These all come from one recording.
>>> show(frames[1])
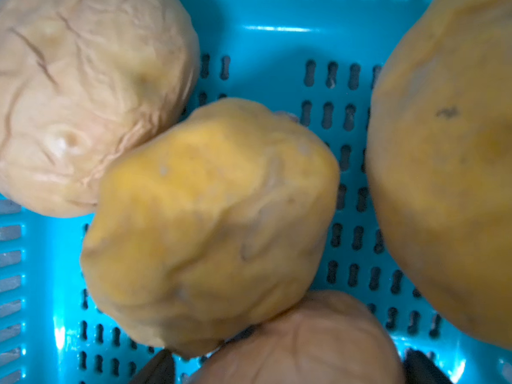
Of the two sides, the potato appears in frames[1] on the left.
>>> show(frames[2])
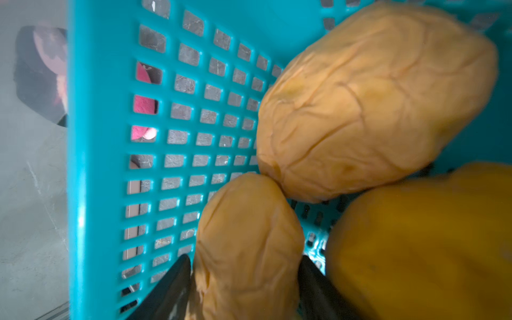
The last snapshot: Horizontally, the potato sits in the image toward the right.
